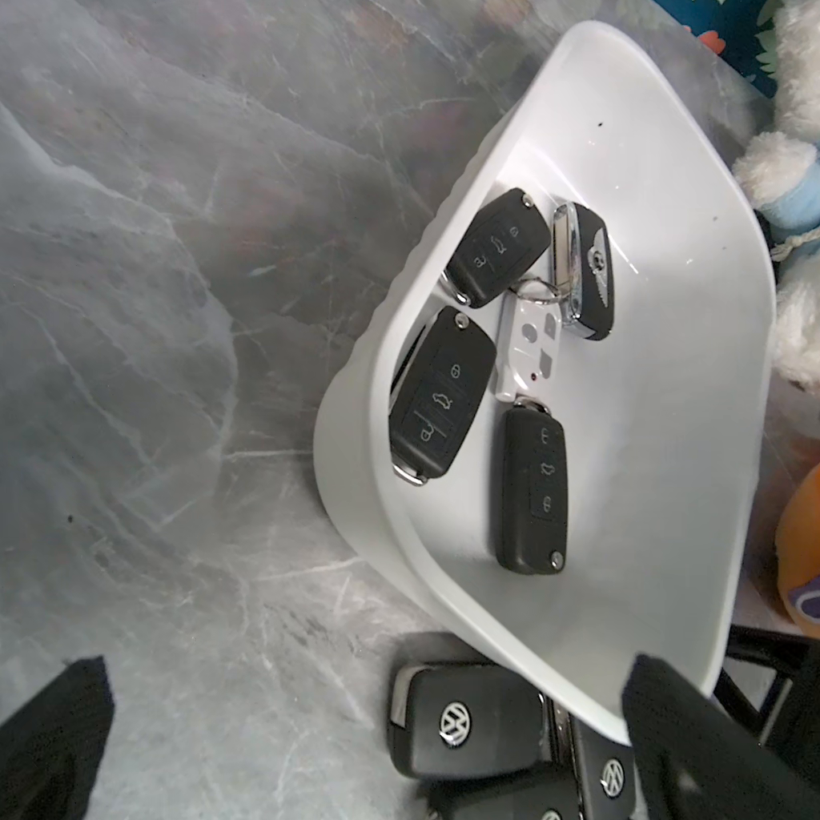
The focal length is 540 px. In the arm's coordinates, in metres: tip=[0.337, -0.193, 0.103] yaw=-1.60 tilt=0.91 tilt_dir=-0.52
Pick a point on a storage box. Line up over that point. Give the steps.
Storage box: pixel (673, 312)
Where the gripper would land: (230, 631)
Gap right in the picture ≈ 0.220 m
Gap up in the picture ≈ 0.137 m
Picture right, in the arm's axes = (cos(yaw), sin(yaw)) = (cos(-1.60), sin(-1.60)) = (-0.029, -1.000)
Picture up, in the arm's axes = (-sin(yaw), cos(yaw)) = (1.000, -0.029)
Move = gap right × picture right + gap up × picture up = 0.220 × (-0.029, -1.000) + 0.137 × (1.000, -0.029) = (0.131, -0.224) m
New position = tip + move = (0.337, -0.193) + (0.131, -0.224) = (0.468, -0.417) m
Length of the move = √(0.131² + (-0.224)²) = 0.259 m
Lined up to begin with (within 0.02 m)? 0.259 ≥ 0.02, so no
